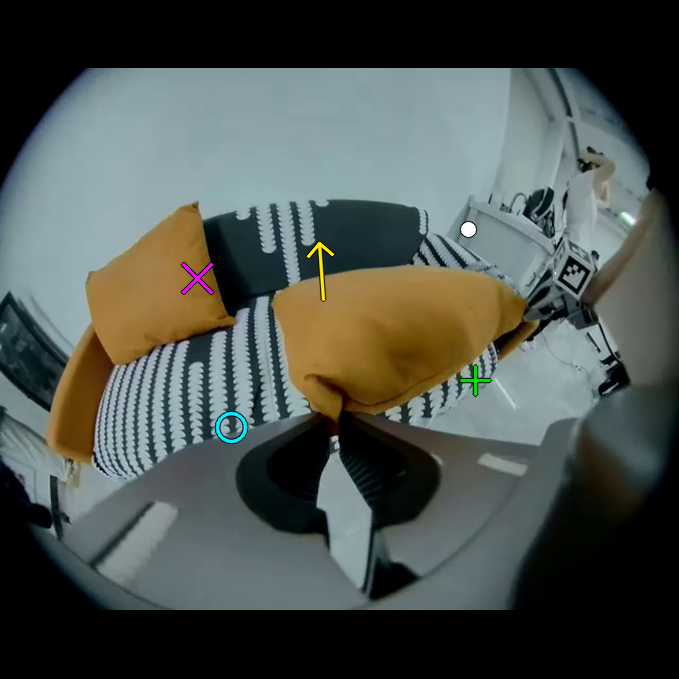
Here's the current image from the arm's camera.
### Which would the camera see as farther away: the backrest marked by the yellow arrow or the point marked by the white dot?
The point marked by the white dot

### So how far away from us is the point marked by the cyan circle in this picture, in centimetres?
26.9 centimeters

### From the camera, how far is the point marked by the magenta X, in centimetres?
33.3 centimeters

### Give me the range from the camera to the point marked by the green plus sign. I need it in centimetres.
38.0 centimeters

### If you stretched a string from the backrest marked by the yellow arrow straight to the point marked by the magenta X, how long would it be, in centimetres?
41.7 centimeters

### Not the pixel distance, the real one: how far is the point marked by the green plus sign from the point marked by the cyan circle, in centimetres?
63.5 centimeters

